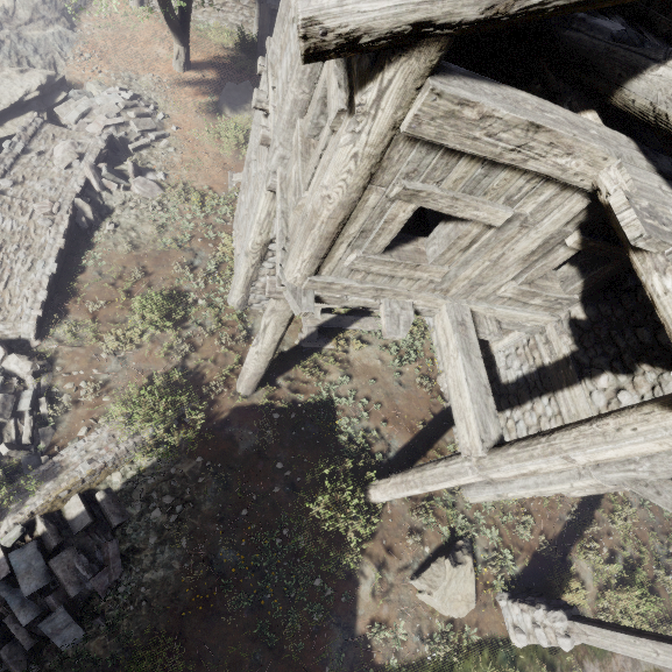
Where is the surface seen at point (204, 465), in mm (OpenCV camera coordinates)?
(-2628, 2594, 7583)

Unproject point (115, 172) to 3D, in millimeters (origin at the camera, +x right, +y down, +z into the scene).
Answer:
(-6317, -4693, 10927)

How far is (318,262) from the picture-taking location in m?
4.60

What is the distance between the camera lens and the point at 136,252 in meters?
10.0

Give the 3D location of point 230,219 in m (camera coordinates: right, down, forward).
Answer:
(-3.14, -3.47, 11.20)

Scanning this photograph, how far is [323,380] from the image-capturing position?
8.91m

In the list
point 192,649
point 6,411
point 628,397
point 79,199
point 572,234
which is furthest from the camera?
point 79,199

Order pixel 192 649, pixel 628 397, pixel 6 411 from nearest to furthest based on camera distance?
pixel 628 397 < pixel 192 649 < pixel 6 411

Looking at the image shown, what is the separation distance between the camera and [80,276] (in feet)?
30.9

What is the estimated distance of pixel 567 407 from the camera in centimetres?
597

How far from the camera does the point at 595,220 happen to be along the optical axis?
424 cm

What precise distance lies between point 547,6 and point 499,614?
9021 mm

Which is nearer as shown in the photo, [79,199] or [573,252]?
[573,252]

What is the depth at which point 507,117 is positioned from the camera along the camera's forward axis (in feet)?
9.60

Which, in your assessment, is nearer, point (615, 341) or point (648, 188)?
point (648, 188)

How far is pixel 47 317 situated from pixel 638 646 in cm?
1248

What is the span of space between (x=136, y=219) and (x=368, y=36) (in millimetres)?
10084

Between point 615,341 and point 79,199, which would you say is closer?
point 615,341

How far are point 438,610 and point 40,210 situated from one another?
12638mm

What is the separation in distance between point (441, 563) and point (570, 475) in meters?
2.99

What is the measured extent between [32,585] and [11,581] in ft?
1.15

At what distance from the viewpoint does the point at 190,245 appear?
10.4 metres

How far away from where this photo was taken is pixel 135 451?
297 inches
